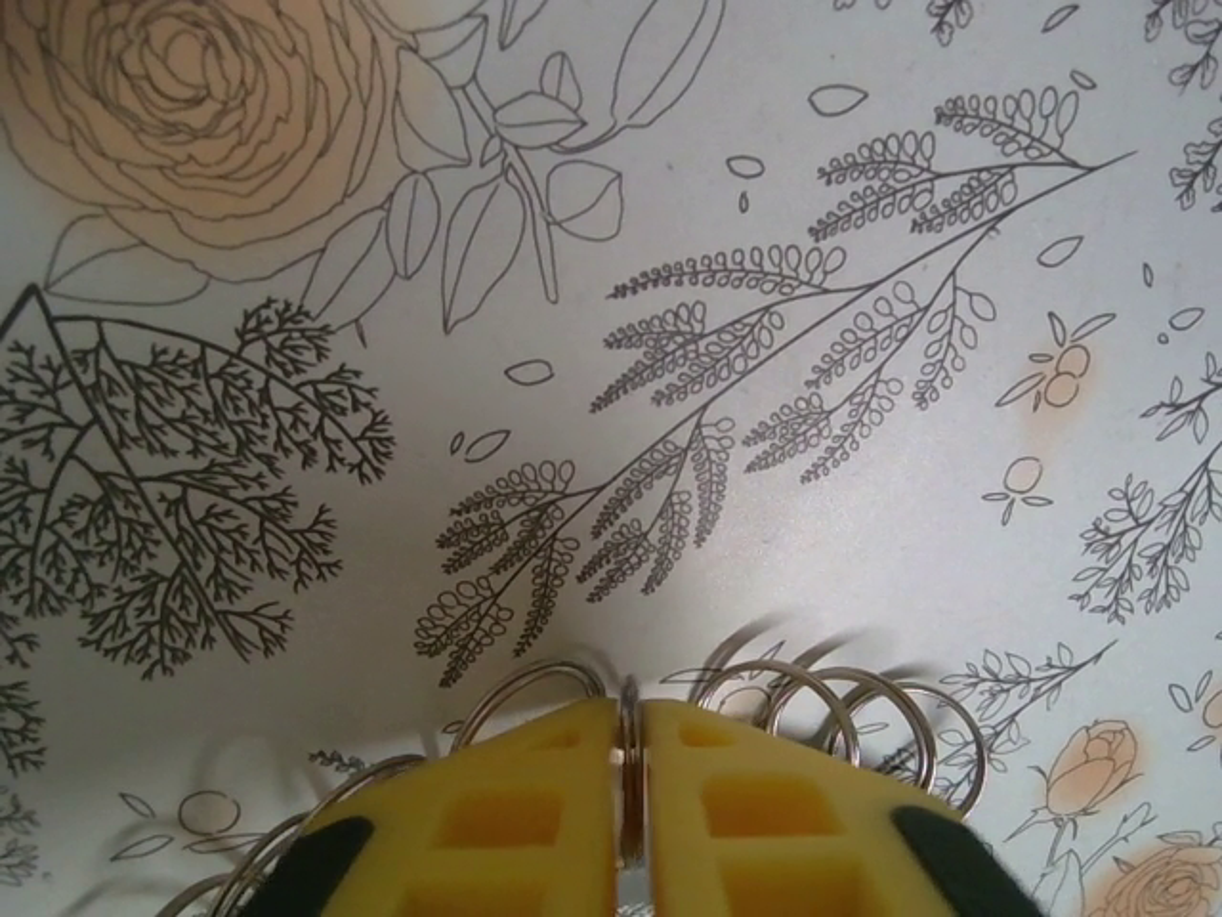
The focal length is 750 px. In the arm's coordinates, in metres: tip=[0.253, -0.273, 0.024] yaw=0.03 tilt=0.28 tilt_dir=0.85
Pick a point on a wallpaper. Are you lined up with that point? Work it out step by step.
Wallpaper: pixel (455, 342)
Where the gripper would land: (626, 715)
Gap right in the image ≈ -0.020 m
Gap up in the image ≈ 0.049 m
Image right, in the arm's axes = (cos(yaw), sin(yaw)) = (cos(0.03), sin(0.03)) = (1.000, 0.030)
Image up, in the arm's axes = (-sin(yaw), cos(yaw)) = (-0.030, 1.000)
Move = gap right × image right + gap up × image up = -0.020 × (1.000, 0.030) + 0.049 × (-0.030, 1.000) = (-0.021, 0.048) m
Target = tip + move = (0.253, -0.273) + (-0.021, 0.048) = (0.232, -0.225) m
Length of the move = √((-0.021)² + 0.048²) = 0.052 m
Lined up (within 0.02 m)? 0.052 ≥ 0.02, so no
